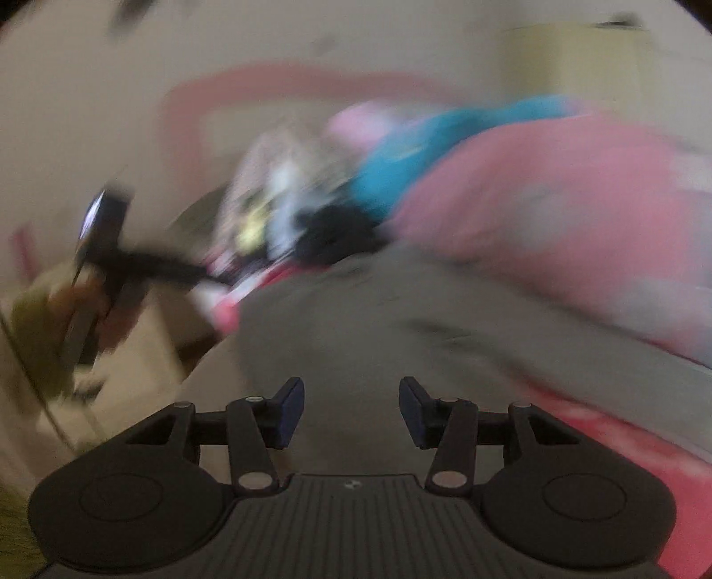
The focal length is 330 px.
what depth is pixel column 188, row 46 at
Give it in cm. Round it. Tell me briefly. Close to 81 centimeters.
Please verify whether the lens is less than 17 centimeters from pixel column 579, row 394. no
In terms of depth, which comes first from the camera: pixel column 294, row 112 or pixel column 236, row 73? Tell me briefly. Pixel column 236, row 73, by the look of it.
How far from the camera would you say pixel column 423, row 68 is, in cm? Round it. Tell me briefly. Depth: 141 centimeters.
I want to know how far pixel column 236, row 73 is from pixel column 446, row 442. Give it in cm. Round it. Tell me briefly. Roughly 130 centimeters in a straight line.
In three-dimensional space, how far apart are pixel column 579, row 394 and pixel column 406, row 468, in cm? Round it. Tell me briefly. approx 21 centimeters
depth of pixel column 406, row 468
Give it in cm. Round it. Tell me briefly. It's about 24 centimeters away.
